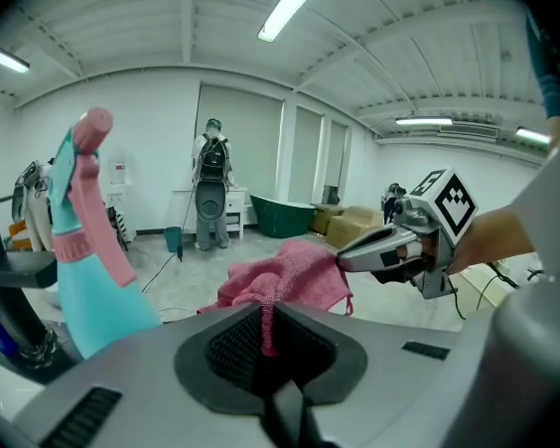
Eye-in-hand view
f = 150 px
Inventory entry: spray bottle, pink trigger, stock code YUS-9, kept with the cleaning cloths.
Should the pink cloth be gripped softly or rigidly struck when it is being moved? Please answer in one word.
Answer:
Softly
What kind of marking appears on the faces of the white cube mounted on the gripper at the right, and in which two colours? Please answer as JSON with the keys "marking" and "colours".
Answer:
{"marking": "square fiducial marker", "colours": ["black", "white"]}
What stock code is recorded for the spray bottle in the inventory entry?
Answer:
The stock code recorded for the spray bottle is YUS-9.
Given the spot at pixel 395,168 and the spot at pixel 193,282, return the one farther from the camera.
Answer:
the spot at pixel 395,168
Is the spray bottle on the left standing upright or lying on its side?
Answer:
The spray bottle is standing upright.
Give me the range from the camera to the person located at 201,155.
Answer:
4.6 feet
